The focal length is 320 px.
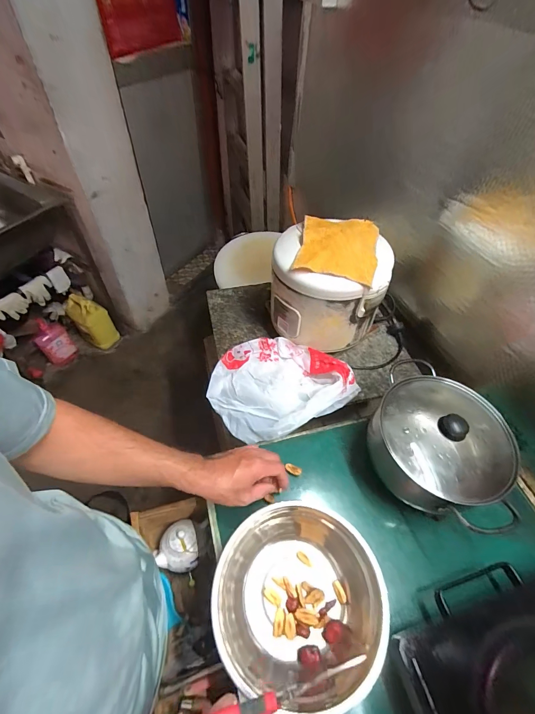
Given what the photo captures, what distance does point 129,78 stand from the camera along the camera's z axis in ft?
4.42

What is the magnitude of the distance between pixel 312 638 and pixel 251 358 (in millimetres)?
514

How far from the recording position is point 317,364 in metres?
0.75

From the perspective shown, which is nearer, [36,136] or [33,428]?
[33,428]

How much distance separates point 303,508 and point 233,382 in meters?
0.32

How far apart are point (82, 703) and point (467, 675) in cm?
44.4

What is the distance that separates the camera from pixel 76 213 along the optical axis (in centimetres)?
132.9

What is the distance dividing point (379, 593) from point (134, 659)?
1.027ft

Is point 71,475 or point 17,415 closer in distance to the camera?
point 17,415

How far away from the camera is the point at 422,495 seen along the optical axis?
20.85 inches

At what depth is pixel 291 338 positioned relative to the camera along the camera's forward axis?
2.553 ft

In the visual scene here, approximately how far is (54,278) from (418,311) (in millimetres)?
1624

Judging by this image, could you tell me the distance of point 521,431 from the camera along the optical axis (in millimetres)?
630

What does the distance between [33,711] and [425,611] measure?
514mm

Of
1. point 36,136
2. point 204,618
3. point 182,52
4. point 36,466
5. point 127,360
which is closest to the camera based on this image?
point 36,466

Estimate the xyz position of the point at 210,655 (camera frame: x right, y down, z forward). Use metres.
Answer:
(-0.097, 0.507, 0.550)

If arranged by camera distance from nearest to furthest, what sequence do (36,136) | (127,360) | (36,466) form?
(36,466), (36,136), (127,360)

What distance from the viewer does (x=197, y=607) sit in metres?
0.60

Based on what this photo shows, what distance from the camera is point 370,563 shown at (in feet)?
1.52

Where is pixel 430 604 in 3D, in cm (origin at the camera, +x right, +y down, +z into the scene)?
(25.4, 38.6, 50.5)

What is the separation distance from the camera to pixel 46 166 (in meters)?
1.26

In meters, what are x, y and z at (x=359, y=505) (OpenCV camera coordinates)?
(0.171, 0.276, 0.602)

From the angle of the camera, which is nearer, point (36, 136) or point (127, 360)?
point (36, 136)
